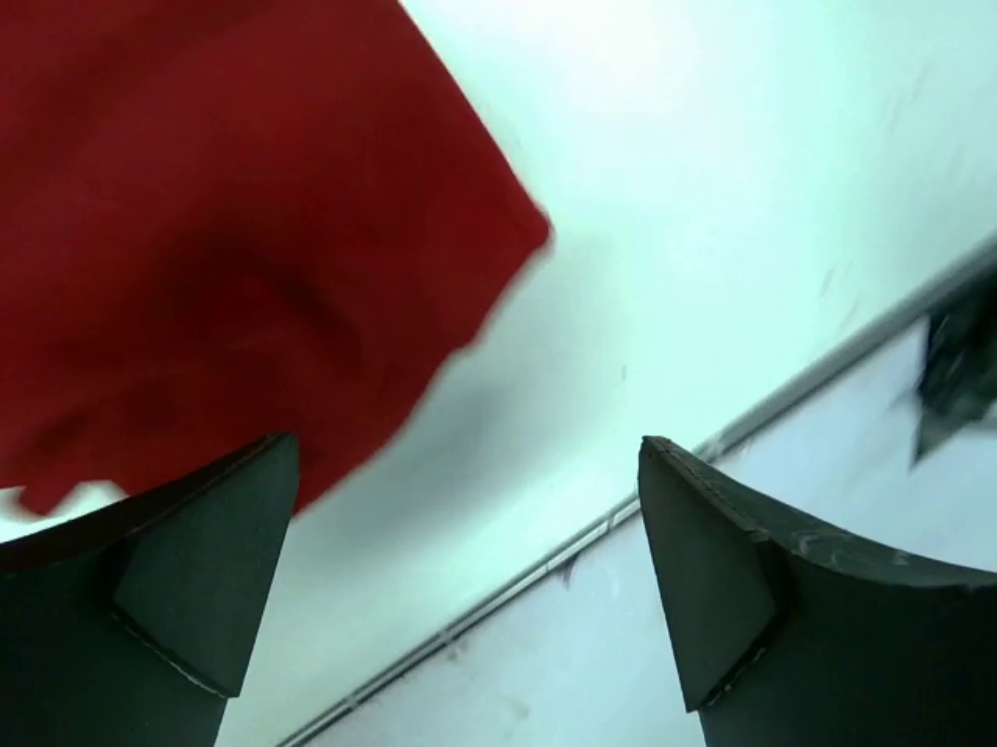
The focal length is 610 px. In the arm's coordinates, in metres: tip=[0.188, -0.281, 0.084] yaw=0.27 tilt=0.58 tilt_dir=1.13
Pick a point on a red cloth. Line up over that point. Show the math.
Red cloth: pixel (265, 217)
Going straight down, the gripper lands at: (393, 347)
Gap right in the image ≈ -0.034 m
Gap up in the image ≈ 0.047 m
Image right, in the arm's axes = (cos(yaw), sin(yaw)) = (cos(0.27), sin(0.27)) = (0.964, 0.267)
Image up, in the arm's axes = (-sin(yaw), cos(yaw)) = (-0.267, 0.964)
Move = gap right * image right + gap up * image up = -0.034 * (0.964, 0.267) + 0.047 * (-0.267, 0.964) = (-0.045, 0.036) m
New position = tip + move = (0.188, -0.281) + (-0.045, 0.036) = (0.143, -0.245) m
Distance to move = sqrt((-0.045)^2 + 0.036^2) = 0.058 m
Already lined up (within 0.02 m)? 0.058 >= 0.02, so no
